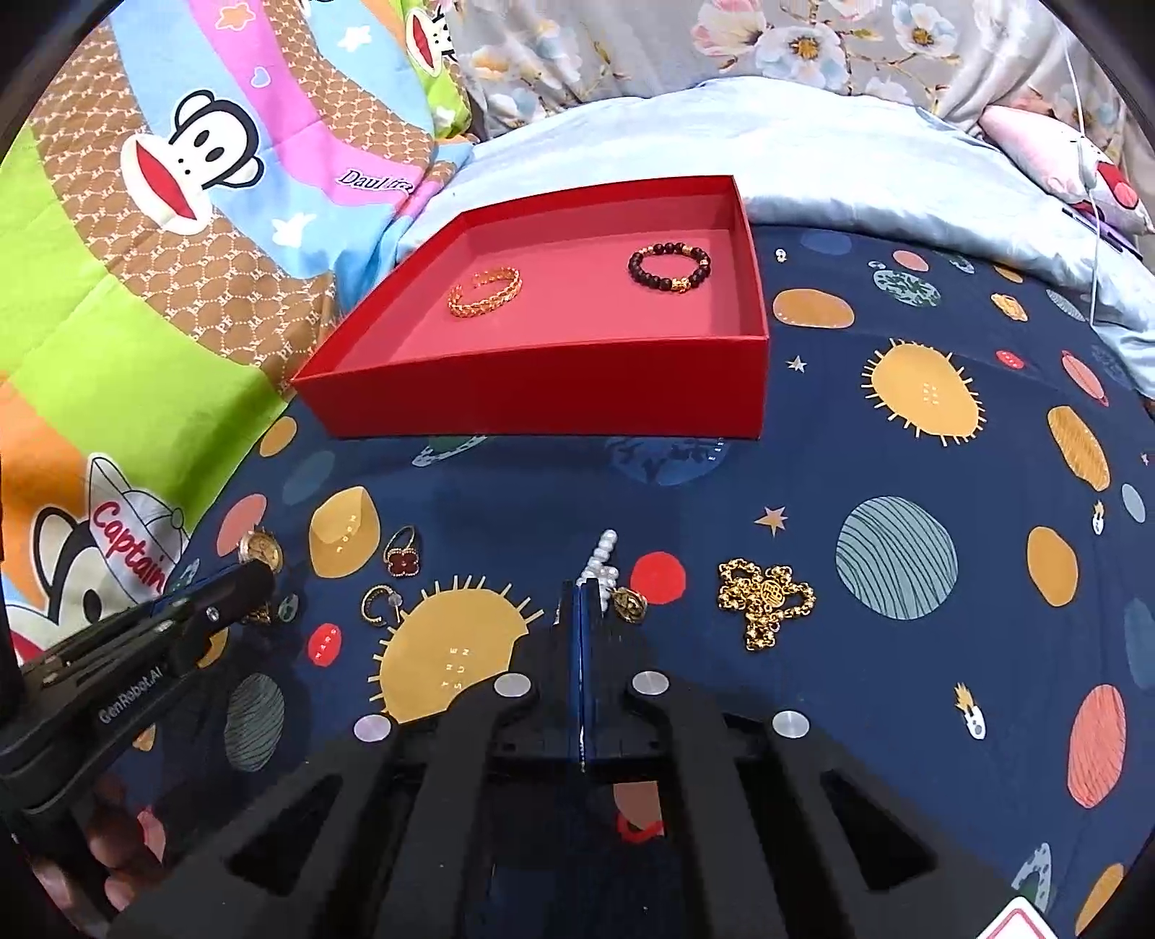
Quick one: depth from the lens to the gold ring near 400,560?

around 17.9 cm

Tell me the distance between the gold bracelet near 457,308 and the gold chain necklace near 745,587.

around 27.0 cm

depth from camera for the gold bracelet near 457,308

around 29.9 cm

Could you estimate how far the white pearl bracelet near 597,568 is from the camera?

around 14.9 cm

